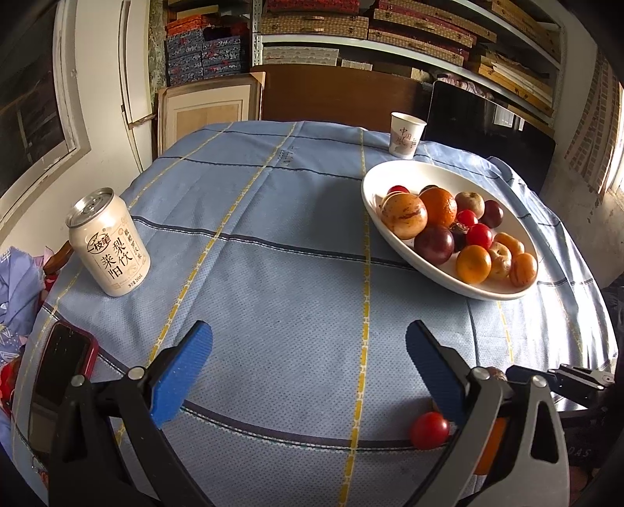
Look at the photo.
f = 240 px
The surface at (450,403) and the surface at (213,271): which one is nearer to the camera?
Answer:
the surface at (450,403)
At what distance from the camera does the surface at (358,441) appear in cm?
Answer:
around 12.0 cm
Camera-to-surface at (339,423) range in cm?
Answer:
around 13.0 cm
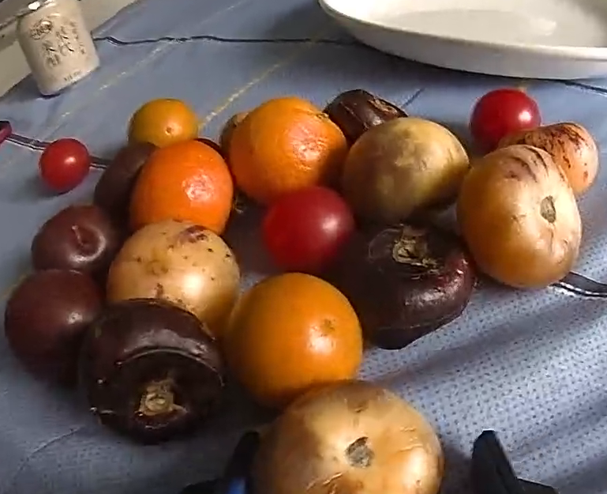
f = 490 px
The surface at (29,36) and the surface at (571,228): which one is nearer to the camera?
Answer:
the surface at (571,228)
At what distance from the camera does the surface at (425,144) appear in cm?
Answer:
around 15.7 cm
Camera-to-surface at (424,89) range in cm?
Answer:
around 25.9 cm
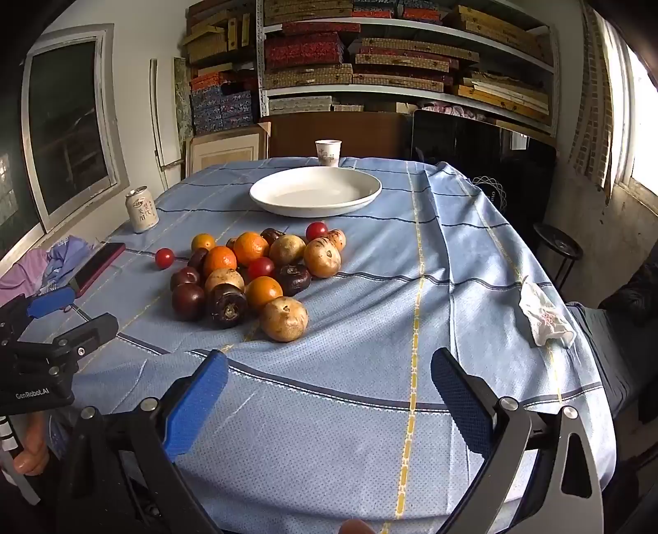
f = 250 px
The surface at (314,423) and the surface at (535,333): which one is nearer to the camera?
Answer:
the surface at (314,423)
At what distance from the camera does the surface at (219,346) appear in cm?
Answer:
around 20.4 cm
Camera-to-surface at (295,127) range in cm?
Answer:
around 132.8 cm
